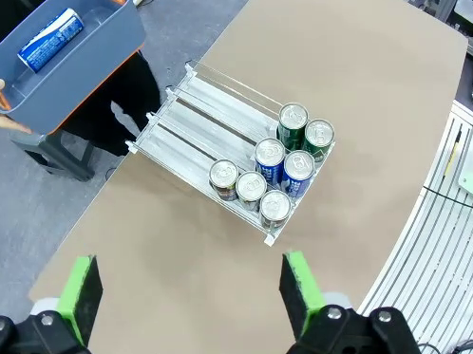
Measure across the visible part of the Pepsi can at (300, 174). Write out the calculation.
Actual size: about 4.8 cm
Edges: (283, 172), (312, 176)
Size in the image = sqrt((312 - 283)^2 + (176 - 172)^2) = 29 px
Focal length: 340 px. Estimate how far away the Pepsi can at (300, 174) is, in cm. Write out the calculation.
Distance = focal length * actual size / size in the image = 340 * 4.8 / 29 = 56.3 cm
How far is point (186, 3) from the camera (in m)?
2.10
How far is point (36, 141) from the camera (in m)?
1.43
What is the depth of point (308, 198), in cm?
65.4
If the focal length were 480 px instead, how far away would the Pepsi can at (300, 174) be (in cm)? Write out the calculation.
Distance = focal length * actual size / size in the image = 480 * 4.8 / 29 = 79.4 cm
